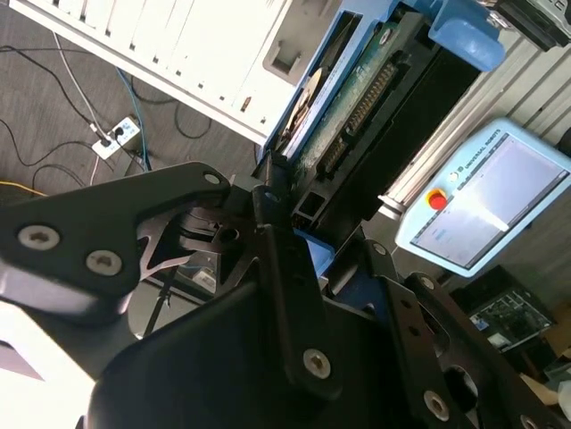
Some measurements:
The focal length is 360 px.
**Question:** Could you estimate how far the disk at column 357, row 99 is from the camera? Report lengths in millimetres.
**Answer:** 113

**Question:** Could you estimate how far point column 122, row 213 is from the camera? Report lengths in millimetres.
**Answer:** 81

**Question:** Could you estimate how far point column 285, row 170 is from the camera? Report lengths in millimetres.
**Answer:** 145

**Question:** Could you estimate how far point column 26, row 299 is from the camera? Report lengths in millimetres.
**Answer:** 63

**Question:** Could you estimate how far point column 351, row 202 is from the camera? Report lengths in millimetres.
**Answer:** 123

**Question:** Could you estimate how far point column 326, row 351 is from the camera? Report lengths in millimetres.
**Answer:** 68

